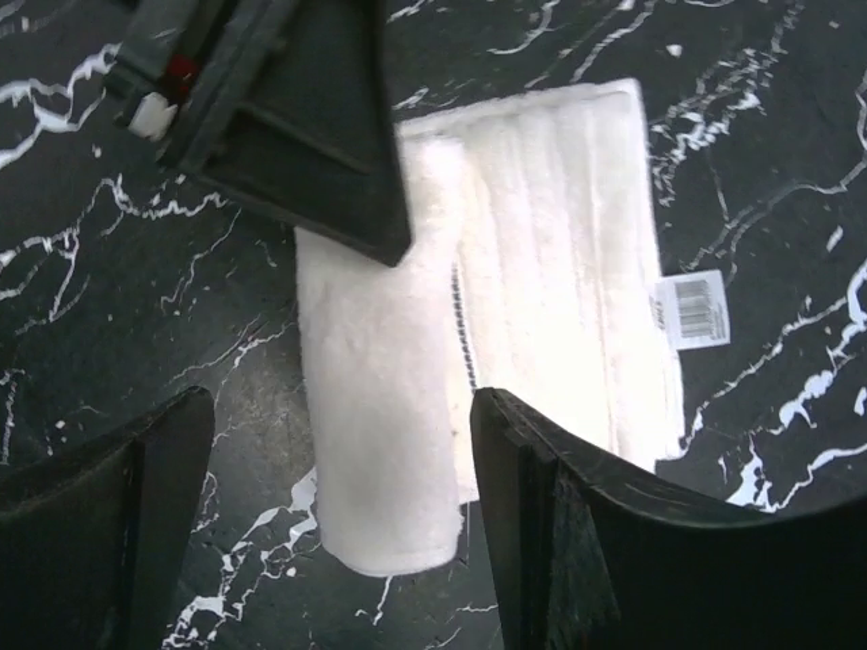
[request] Is the gripper lined up with the cream towel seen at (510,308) to within 4 cm?
(1) No (2) Yes
[reply] 1
[request] How far are the tips of the gripper jaws from the white label?
(1) 16.9 cm (2) 36.3 cm (3) 24.8 cm (4) 53.3 cm
[reply] 1
[request] What depth does the camera see the cream towel at?
(1) 12.8 cm (2) 24.3 cm
[reply] 2
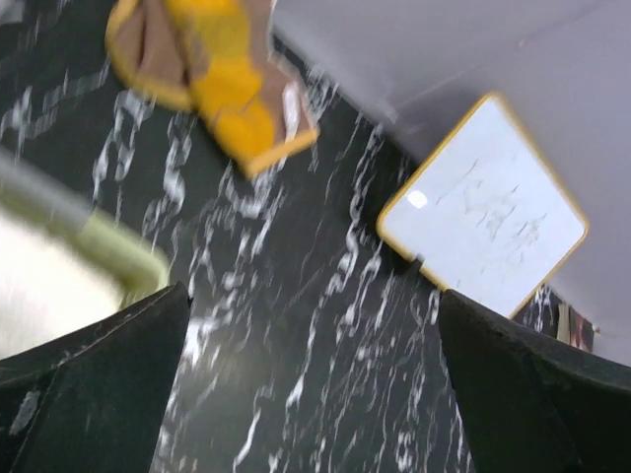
[request] How far are the tips of the gripper jaws from the cream towel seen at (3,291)?
(1) 75.8 cm (2) 39.5 cm (3) 20.6 cm
[reply] 3
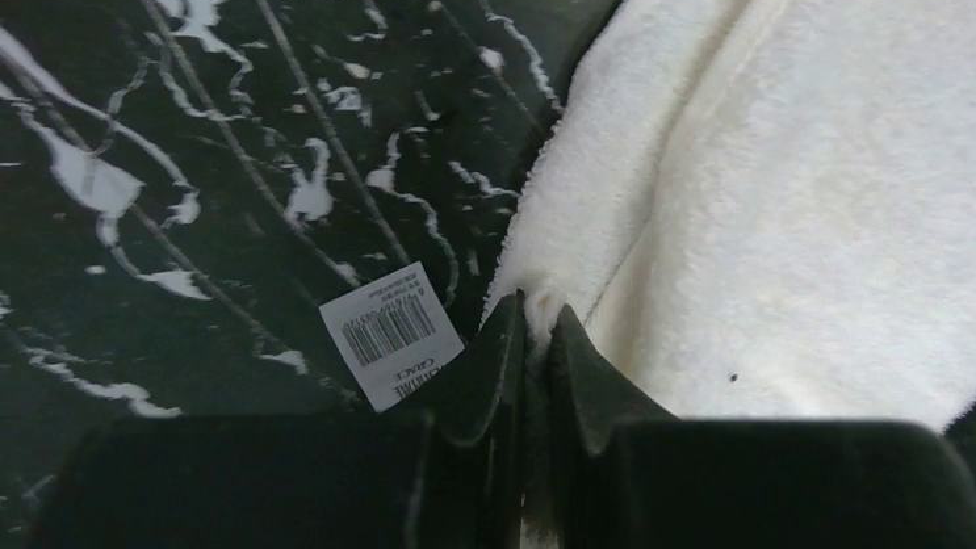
[request] How far are the tips of the gripper jaws from the white label?
(1) 2.6 cm (2) 4.1 cm
[reply] 2
